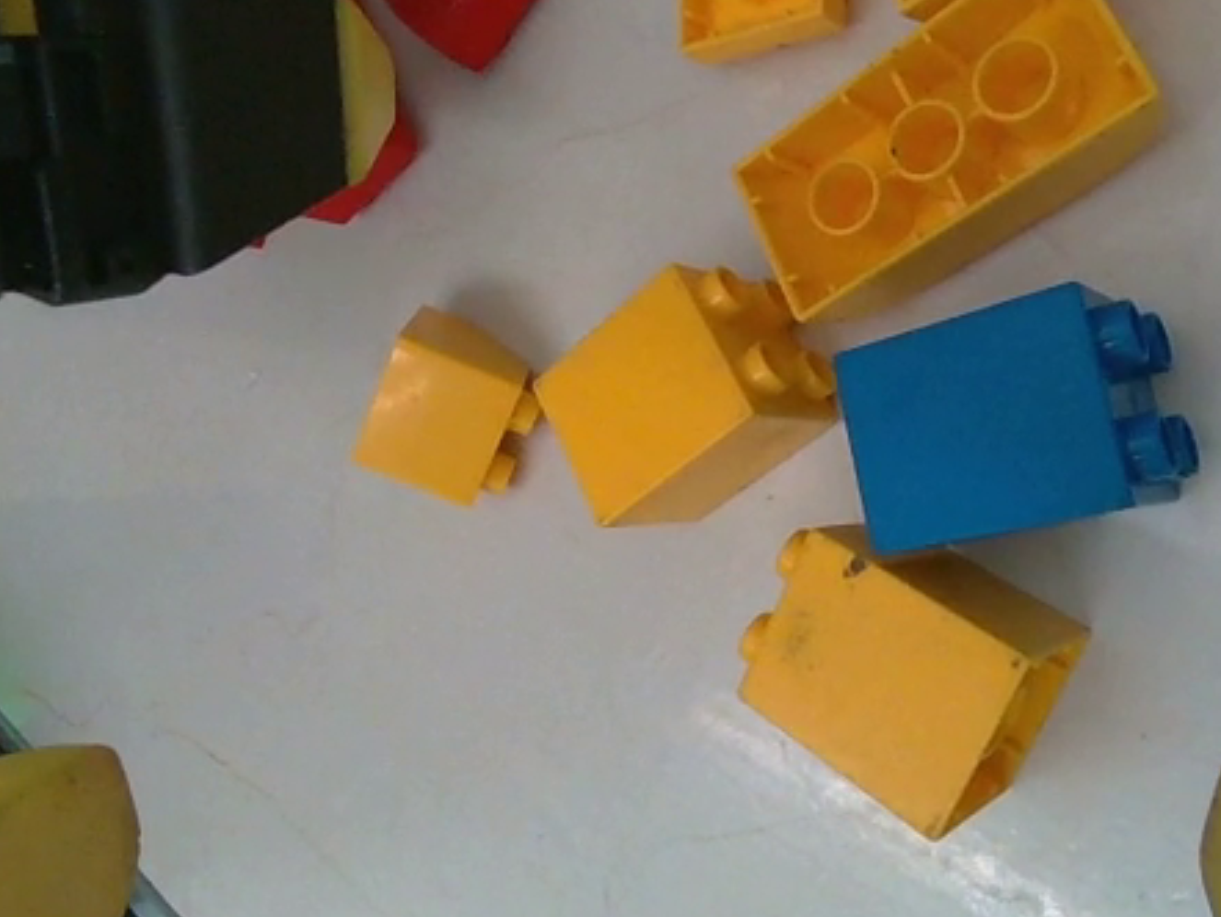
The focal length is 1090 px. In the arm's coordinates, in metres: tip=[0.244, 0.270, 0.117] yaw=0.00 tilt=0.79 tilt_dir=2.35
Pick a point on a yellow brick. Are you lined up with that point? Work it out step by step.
Yellow brick: pixel (678, 390)
Going straight down, the gripper lands at: (971, 684)
Gap right in the picture ≈ -0.051 m
Gap up in the picture ≈ 0.044 m
Picture right, in the arm's axes = (cos(yaw), sin(yaw)) = (cos(0.00), sin(0.00)) = (1.000, 0.000)
Picture up, in the arm's axes = (-sin(yaw), cos(yaw)) = (0.000, 1.000)
Move = gap right × picture right + gap up × picture up = -0.051 × (1.000, 0.000) + 0.044 × (0.000, 1.000) = (-0.051, 0.044) m
New position = tip + move = (0.244, 0.270) + (-0.051, 0.044) = (0.193, 0.314) m
Distance to move = √((-0.051)² + 0.044²) = 0.067 m
Lined up (within 0.02 m)? 0.067 ≥ 0.02, so no
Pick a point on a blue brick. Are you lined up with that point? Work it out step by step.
Blue brick: pixel (993, 418)
Going straight down, the gripper lands at: (971, 684)
Gap right in the picture ≈ 0.004 m
Gap up in the picture ≈ 0.038 m
Picture right, in the arm's axes = (cos(yaw), sin(yaw)) = (cos(0.00), sin(0.00)) = (1.000, 0.000)
Picture up, in the arm's axes = (-sin(yaw), cos(yaw)) = (0.000, 1.000)
Move = gap right × picture right + gap up × picture up = 0.004 × (1.000, 0.000) + 0.038 × (0.000, 1.000) = (0.004, 0.038) m
New position = tip + move = (0.244, 0.270) + (0.004, 0.038) = (0.248, 0.308) m
Distance to move = √(0.004² + 0.038²) = 0.038 m
Lined up (within 0.02 m)? 0.038 ≥ 0.02, so no
